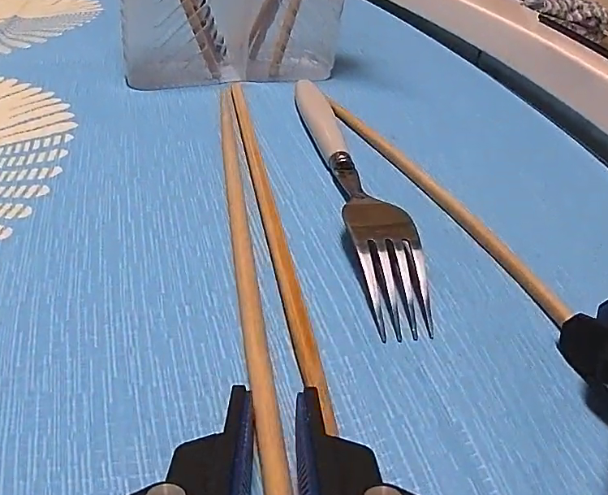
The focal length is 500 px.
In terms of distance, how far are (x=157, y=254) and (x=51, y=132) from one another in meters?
0.117

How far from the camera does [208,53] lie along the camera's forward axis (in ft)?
0.966

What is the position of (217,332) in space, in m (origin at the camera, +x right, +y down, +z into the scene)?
(-0.026, 0.025, 0.148)

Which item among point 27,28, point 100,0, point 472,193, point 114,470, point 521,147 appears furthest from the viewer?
point 100,0

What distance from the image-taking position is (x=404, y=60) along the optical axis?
394 mm

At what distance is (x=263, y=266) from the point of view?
0.173 metres

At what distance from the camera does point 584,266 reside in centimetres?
20.4

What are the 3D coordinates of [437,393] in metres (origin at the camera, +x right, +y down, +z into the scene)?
(0.039, 0.042, 0.138)

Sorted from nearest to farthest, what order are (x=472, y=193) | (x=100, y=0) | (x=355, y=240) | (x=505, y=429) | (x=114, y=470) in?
1. (x=114, y=470)
2. (x=505, y=429)
3. (x=355, y=240)
4. (x=472, y=193)
5. (x=100, y=0)

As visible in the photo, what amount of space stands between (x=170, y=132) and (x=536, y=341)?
196 millimetres

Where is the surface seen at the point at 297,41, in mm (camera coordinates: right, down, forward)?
(-3, -137, 313)

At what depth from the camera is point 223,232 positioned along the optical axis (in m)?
0.186

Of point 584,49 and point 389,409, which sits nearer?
point 389,409

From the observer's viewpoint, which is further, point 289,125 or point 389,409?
point 289,125

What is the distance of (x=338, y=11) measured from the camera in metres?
0.313

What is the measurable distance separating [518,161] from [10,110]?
301 millimetres

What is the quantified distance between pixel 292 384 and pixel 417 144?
0.178 metres

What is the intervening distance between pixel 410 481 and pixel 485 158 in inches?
8.03

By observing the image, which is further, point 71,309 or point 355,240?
point 355,240

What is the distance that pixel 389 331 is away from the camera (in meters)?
0.155

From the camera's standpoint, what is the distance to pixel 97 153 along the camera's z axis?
0.727 feet

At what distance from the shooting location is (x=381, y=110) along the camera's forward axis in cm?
29.9

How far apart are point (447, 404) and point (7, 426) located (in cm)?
12.4
